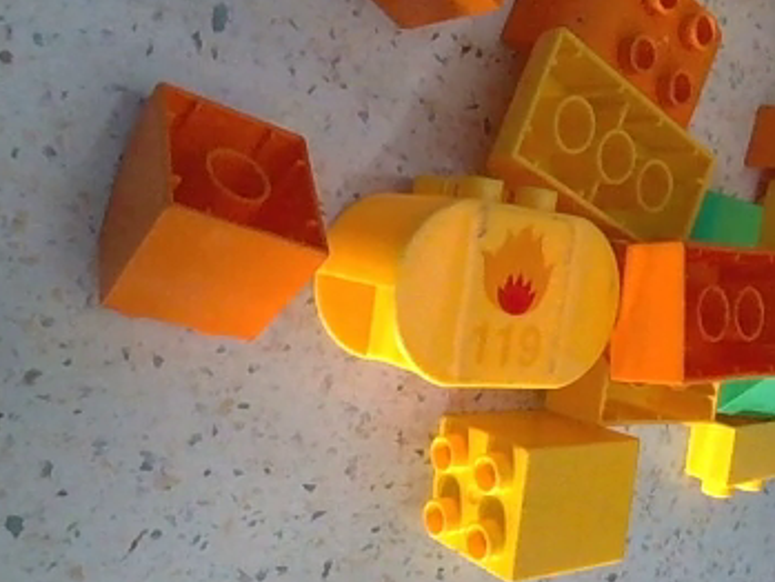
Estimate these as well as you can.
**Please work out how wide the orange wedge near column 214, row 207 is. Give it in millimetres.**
Just about 41 millimetres.

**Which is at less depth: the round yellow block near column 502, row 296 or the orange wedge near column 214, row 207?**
That's the orange wedge.

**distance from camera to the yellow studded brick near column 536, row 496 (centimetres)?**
Around 19.4 centimetres.

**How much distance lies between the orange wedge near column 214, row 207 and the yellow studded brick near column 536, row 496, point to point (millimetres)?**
Best guess: 97 millimetres.

